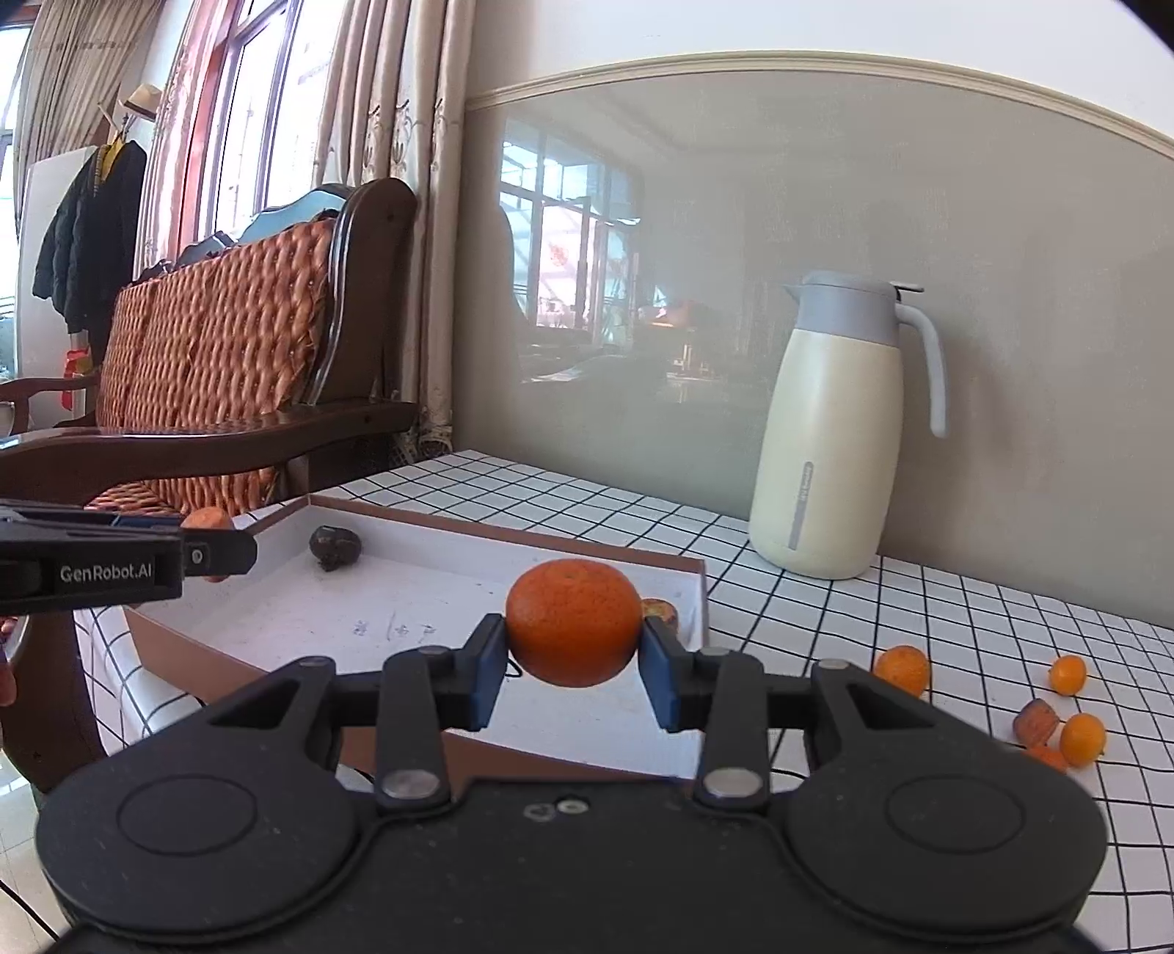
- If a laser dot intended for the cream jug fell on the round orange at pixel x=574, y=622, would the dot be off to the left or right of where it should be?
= left
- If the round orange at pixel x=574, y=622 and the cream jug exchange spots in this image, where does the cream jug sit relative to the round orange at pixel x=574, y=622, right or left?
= left
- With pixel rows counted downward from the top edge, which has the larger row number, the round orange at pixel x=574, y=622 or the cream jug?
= the round orange
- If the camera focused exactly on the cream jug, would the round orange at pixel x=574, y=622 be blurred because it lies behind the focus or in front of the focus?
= in front of the focus
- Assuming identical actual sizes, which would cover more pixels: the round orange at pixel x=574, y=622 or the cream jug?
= the round orange
